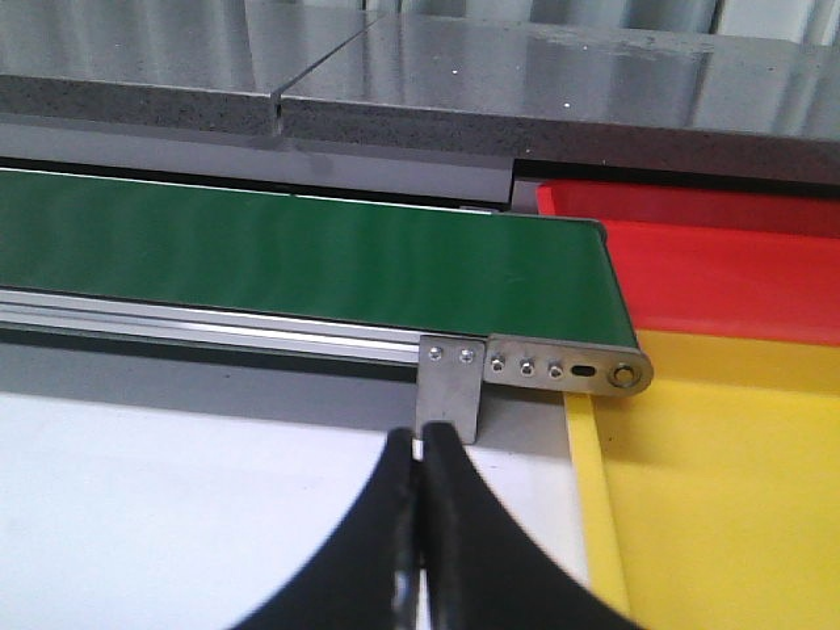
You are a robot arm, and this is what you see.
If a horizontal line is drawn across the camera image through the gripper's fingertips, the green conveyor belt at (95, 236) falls above it.
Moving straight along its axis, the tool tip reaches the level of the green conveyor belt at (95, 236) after 282 mm.
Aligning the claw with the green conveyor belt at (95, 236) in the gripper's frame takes 199 mm to the left and 32 mm down.
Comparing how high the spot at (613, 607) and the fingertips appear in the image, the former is lower.
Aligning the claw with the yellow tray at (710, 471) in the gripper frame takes 150 mm to the right and 133 mm down.
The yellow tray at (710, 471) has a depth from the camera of 341 mm.
